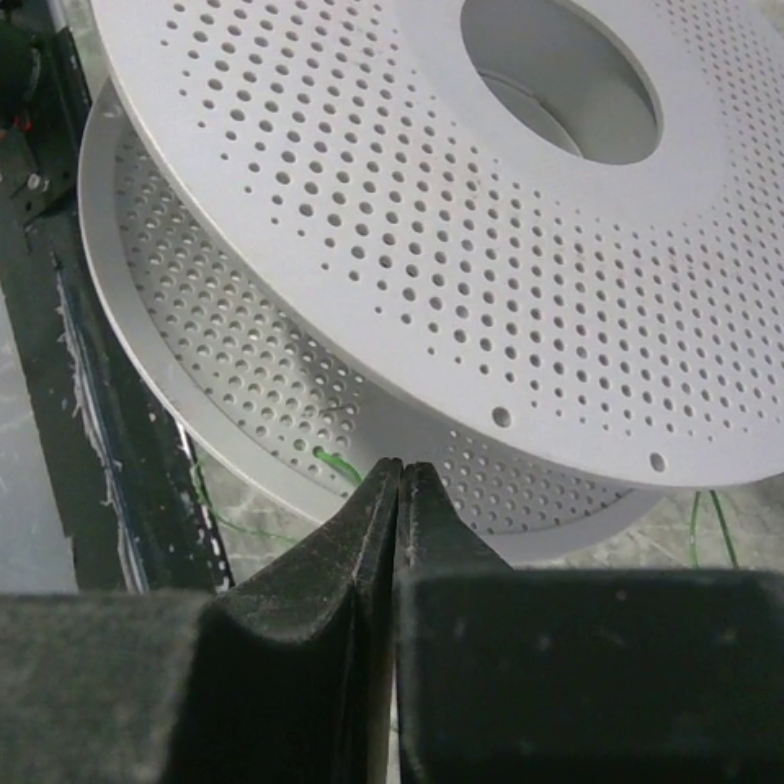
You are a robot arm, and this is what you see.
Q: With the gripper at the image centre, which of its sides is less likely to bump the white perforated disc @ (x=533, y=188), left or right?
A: left
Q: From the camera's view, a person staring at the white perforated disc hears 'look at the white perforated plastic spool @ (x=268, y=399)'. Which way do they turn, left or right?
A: left
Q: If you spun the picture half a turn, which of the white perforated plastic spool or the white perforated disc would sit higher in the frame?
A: the white perforated plastic spool
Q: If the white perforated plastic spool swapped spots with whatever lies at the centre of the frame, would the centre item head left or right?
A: left
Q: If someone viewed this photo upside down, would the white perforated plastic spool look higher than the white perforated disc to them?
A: yes
